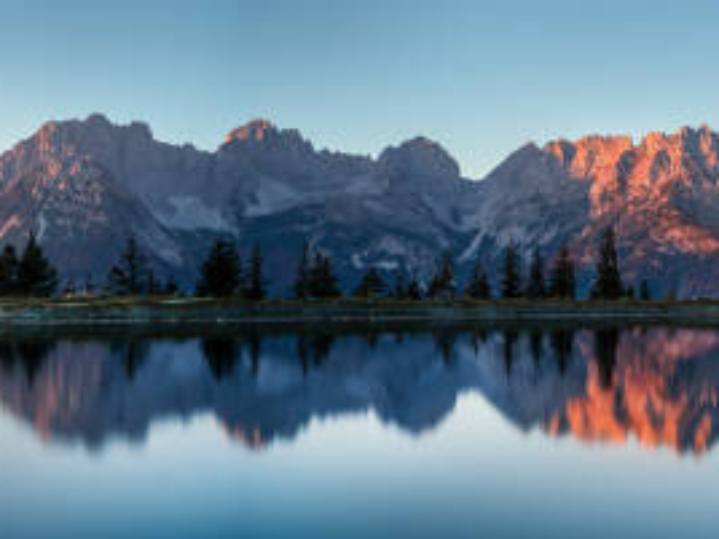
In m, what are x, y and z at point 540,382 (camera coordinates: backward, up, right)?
(-58.11, -6.42, 10.15)

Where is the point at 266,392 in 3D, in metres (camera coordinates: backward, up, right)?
(-49.39, -6.16, -4.65)

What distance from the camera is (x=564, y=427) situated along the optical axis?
131ft

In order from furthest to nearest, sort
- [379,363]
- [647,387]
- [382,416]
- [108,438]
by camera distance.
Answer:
[379,363] > [647,387] > [382,416] > [108,438]

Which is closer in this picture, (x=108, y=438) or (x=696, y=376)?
(x=108, y=438)

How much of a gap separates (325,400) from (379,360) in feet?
82.5

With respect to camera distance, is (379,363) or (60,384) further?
(379,363)

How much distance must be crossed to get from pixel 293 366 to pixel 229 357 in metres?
6.56

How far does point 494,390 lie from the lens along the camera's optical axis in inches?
2134

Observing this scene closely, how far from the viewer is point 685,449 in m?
35.2

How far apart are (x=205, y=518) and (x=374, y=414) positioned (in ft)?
66.7

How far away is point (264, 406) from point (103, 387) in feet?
32.1

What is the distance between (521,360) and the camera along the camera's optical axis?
7347 centimetres

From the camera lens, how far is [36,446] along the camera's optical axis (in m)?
31.7

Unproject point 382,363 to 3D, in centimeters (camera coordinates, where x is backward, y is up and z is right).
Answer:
(-7002, -656, 149)

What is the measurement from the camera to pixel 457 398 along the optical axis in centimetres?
5075

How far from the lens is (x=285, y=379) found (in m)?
56.5

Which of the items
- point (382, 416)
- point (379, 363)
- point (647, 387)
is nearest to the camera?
point (382, 416)

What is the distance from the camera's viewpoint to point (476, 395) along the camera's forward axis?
5178 centimetres

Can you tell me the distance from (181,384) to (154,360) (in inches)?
575

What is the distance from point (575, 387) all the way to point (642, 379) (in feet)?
22.2

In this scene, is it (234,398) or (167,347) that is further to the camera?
(167,347)

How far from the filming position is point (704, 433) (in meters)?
39.3
